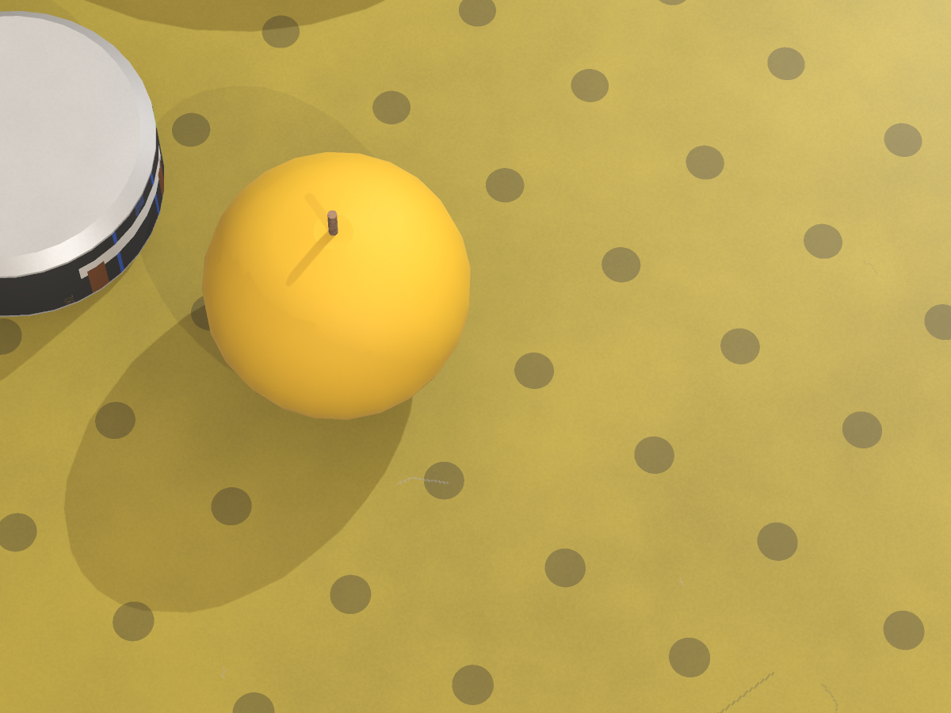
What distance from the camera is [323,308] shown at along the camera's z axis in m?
0.705

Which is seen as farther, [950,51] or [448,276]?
[950,51]

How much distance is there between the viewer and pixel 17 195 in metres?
0.748

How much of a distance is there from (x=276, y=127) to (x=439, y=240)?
0.324ft

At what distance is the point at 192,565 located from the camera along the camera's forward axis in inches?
29.26

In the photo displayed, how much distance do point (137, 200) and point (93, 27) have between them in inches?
3.25

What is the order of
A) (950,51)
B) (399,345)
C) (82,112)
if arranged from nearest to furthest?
1. (399,345)
2. (82,112)
3. (950,51)

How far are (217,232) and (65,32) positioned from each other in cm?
8.6

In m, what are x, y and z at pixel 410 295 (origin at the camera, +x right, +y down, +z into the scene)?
(-0.017, -0.016, 0.711)

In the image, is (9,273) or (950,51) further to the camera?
(950,51)

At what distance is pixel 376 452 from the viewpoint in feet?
2.485

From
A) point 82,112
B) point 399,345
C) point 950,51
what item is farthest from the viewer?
point 950,51

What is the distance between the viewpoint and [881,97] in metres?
0.806

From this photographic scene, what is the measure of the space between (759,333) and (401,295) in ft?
0.397

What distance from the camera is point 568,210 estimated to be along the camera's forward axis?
78.9 centimetres

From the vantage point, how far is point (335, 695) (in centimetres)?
72.9

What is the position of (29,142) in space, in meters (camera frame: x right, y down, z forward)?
(-0.125, -0.060, 0.755)

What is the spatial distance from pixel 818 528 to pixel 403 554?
0.381ft

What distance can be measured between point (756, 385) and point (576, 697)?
107mm

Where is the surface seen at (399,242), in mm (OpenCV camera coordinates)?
(-20, -30, 712)

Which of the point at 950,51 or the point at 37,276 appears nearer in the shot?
the point at 37,276

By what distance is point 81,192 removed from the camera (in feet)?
2.457

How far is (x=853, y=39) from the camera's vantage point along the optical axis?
813mm
